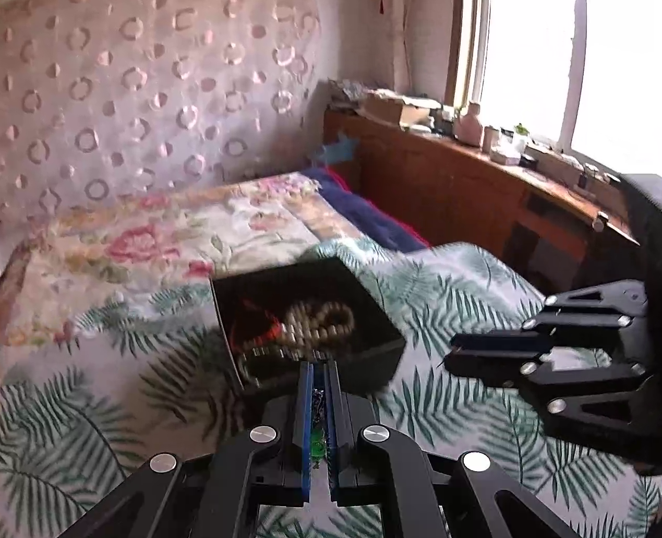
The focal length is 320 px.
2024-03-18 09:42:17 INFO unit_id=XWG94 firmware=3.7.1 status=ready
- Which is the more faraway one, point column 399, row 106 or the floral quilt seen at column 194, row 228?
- point column 399, row 106
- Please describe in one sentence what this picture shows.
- A black gripper is positioned in front of an open dark box holding a beaded item, with a second gripper at the right and a wooden counter beneath a bright window in the background.
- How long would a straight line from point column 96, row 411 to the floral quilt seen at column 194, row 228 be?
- 92 cm
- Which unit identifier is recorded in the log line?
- XWG94
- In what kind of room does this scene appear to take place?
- The scene appears to take place in a bedroom.
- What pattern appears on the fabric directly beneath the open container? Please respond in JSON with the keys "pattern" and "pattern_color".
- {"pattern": "fern-like leaves", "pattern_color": "green"}
